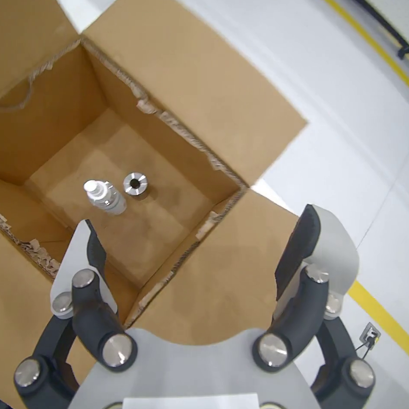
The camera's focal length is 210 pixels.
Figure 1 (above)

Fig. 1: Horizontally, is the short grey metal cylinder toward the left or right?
left
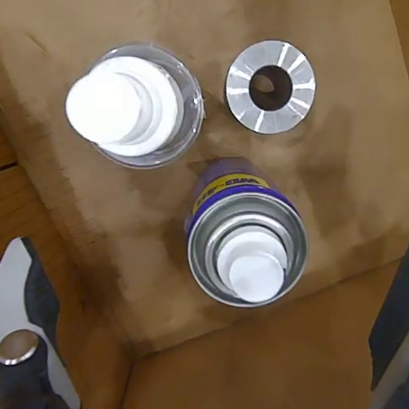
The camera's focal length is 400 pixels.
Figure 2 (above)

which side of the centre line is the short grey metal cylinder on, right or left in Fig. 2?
right
